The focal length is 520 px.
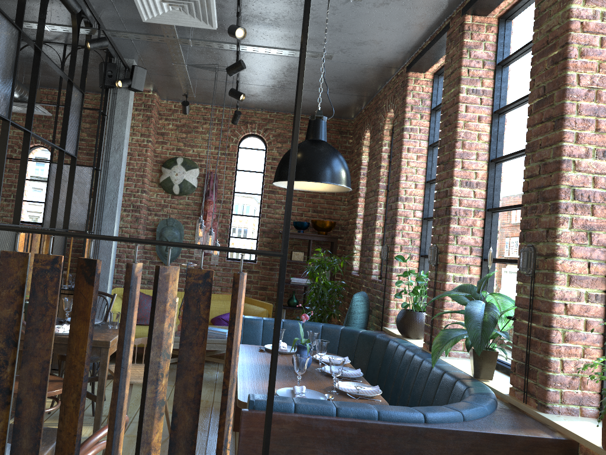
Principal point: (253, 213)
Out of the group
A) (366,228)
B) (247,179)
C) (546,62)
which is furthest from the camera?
(247,179)

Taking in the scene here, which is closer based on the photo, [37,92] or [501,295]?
[501,295]

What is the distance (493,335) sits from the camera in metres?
2.86

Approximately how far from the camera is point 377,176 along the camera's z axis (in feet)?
18.5

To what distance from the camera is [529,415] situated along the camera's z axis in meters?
2.40

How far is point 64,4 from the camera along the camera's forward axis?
3.58 metres

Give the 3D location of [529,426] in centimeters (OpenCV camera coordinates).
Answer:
(118, 90, 222)

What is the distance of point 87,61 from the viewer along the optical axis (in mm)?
4785

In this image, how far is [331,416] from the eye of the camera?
2093 millimetres

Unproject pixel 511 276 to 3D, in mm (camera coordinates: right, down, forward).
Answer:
(1616, 390, 3263)

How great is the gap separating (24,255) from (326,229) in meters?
5.84

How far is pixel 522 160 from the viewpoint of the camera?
327cm

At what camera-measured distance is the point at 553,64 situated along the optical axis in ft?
8.29

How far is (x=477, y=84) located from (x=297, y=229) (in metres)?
3.50

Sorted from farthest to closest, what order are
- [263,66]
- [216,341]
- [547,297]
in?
[263,66], [216,341], [547,297]

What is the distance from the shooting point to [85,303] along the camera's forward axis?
44.4 inches

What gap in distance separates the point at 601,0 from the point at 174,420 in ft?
8.72

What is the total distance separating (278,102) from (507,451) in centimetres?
529

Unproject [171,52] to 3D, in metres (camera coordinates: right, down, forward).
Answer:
(-0.78, -1.53, 4.93)

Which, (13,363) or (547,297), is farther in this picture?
(547,297)

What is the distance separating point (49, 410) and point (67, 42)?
371 centimetres

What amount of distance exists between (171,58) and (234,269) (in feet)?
9.94

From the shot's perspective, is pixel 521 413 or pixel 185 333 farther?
pixel 521 413
